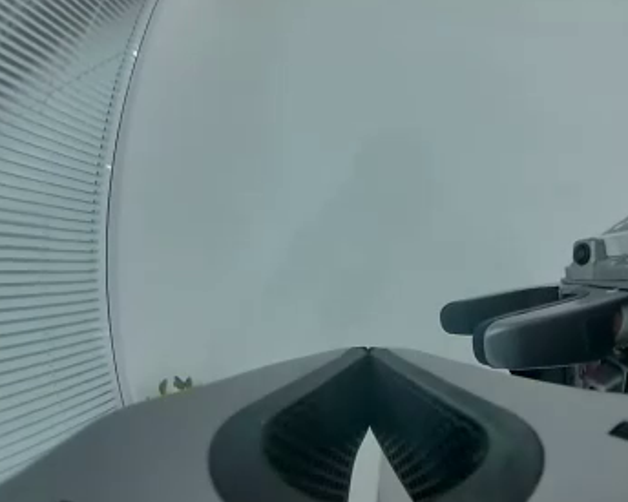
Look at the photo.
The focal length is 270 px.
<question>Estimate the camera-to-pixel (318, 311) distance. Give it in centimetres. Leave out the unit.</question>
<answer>64.7</answer>
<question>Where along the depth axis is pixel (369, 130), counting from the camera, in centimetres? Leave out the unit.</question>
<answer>59.6</answer>
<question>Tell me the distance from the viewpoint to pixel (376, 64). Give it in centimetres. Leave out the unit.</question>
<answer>58.7</answer>
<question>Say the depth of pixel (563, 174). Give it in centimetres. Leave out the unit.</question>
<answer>47.4</answer>
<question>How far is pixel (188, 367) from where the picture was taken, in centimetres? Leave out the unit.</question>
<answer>74.9</answer>
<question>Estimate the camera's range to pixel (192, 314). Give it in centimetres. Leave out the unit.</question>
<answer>73.6</answer>
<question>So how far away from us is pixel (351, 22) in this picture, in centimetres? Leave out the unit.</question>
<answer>60.3</answer>
